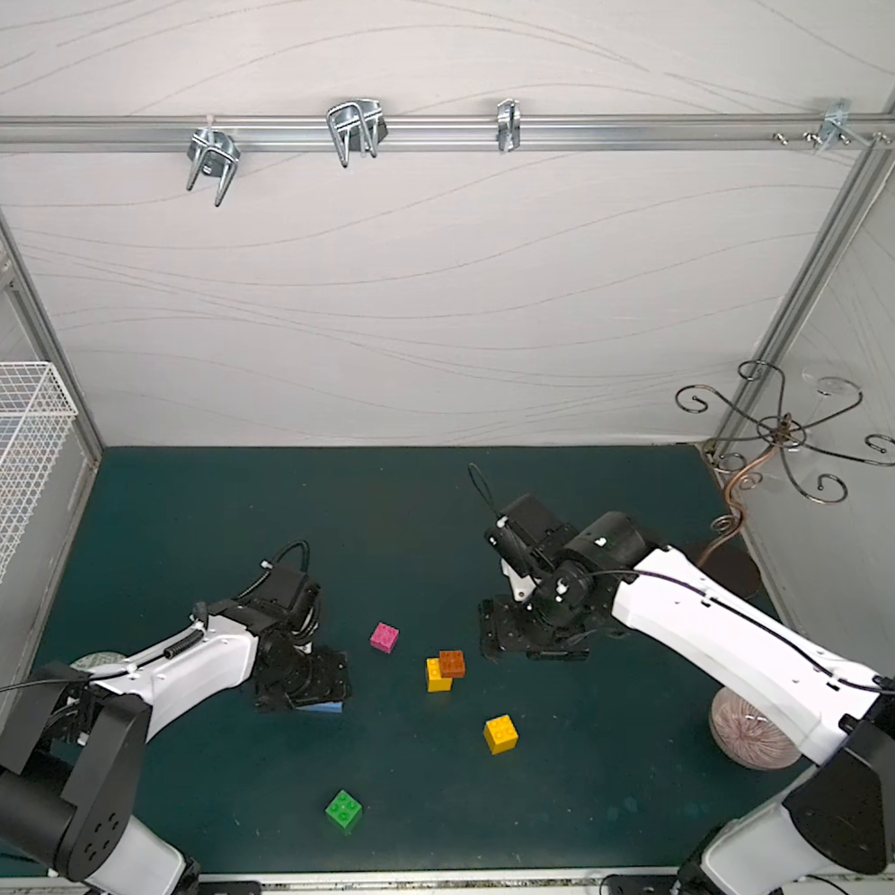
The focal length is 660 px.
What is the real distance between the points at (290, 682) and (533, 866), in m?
0.368
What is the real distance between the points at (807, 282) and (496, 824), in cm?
90.2
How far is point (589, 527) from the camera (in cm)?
58.9
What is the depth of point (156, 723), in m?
0.497
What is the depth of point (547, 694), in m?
0.932
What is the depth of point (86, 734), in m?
0.500
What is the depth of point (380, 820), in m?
0.818
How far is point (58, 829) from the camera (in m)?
0.439
